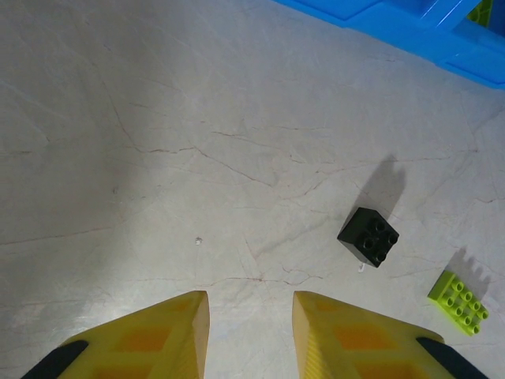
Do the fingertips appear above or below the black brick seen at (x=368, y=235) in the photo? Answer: below
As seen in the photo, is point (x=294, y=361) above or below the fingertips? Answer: below
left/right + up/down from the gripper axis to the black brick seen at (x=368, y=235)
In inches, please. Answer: 3.4 right / 2.2 down
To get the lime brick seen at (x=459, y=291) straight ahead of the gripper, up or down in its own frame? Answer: down
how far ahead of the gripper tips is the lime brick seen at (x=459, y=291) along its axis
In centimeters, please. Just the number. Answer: 13.7
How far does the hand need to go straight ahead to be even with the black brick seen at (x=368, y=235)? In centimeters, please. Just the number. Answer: 12.0
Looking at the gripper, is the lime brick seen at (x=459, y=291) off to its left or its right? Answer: right
